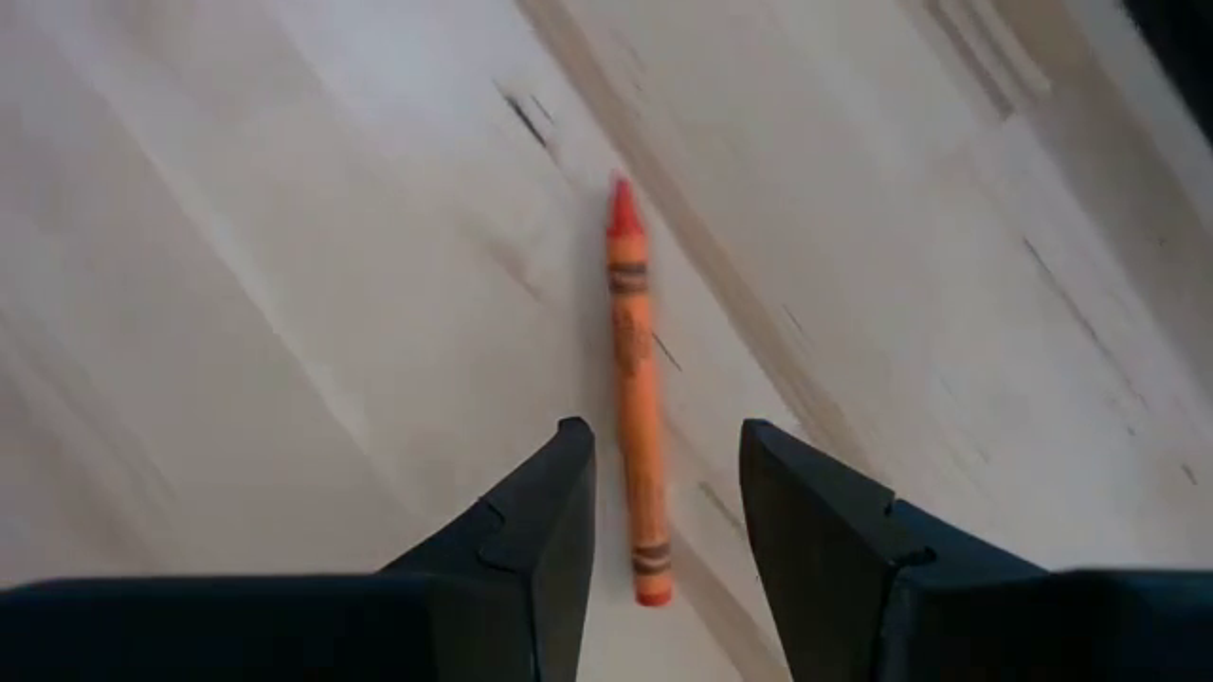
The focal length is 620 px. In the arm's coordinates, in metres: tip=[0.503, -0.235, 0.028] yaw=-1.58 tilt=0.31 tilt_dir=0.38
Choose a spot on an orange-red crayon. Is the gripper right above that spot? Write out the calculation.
Orange-red crayon: at (637, 394)
Going straight down, the gripper lands at: (681, 419)
Error right in the picture ≈ -0.008 m
Error up in the picture ≈ 0.006 m
Picture right, in the arm's axes = (cos(yaw), sin(yaw)) = (cos(-1.58), sin(-1.58)) = (-0.009, -1.000)
Picture up, in the arm's axes = (-sin(yaw), cos(yaw)) = (1.000, -0.009)
Move = error right × picture right + error up × picture up = -0.008 × (-0.009, -1.000) + 0.006 × (1.000, -0.009) = (0.006, 0.008) m
Goal = tip + move = (0.503, -0.235) + (0.006, 0.008) = (0.509, -0.227) m
Length of the move = √(0.006² + 0.008²) = 0.010 m
Lined up (within 0.02 m)? 0.010 < 0.02, so yes
